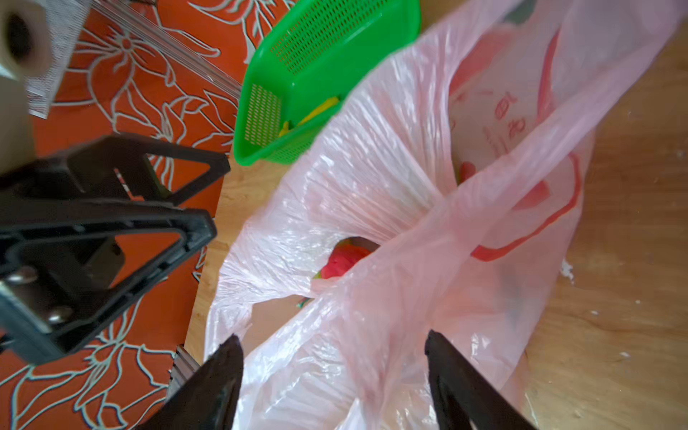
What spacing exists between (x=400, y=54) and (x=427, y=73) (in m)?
0.02

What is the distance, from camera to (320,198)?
0.494 ft

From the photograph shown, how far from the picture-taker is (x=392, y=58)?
0.12 meters

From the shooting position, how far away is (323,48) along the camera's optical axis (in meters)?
0.48

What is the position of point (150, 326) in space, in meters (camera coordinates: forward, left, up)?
(0.609, 0.467, -0.280)

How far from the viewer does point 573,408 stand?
183 millimetres

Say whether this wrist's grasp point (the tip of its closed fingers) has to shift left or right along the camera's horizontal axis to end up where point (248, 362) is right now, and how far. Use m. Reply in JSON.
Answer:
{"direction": "left", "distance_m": 0.067}

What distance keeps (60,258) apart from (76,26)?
59.6cm

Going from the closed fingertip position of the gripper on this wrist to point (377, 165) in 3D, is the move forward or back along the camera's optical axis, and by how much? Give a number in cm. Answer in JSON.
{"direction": "forward", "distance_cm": 4.3}

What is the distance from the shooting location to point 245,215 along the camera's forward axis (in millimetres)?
579

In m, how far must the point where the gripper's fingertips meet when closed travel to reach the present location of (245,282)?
0.13

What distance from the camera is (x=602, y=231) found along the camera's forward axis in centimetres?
19.5

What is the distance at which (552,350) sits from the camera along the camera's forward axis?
0.20 metres

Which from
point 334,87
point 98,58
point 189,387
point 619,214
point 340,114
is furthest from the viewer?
point 98,58

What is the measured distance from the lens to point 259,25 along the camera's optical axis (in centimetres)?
56.8

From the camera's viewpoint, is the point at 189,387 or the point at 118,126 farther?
the point at 118,126

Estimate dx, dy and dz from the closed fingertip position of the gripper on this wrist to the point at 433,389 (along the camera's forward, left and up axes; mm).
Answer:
(-5, -37, -12)

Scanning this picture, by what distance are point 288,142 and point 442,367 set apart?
1.112ft

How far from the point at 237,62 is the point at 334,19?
38.9cm

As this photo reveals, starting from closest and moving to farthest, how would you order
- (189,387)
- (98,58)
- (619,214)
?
(189,387) < (619,214) < (98,58)

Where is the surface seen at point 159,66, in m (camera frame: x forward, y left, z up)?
(0.643, 0.469, 0.353)

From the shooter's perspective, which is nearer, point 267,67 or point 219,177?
point 219,177

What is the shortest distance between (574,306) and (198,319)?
70.1 centimetres

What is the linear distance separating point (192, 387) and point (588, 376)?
0.878ft

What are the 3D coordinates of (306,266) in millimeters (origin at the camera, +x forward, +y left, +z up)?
(170, 21, -38)

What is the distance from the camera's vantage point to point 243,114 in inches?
19.33

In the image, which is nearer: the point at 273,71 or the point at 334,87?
the point at 334,87
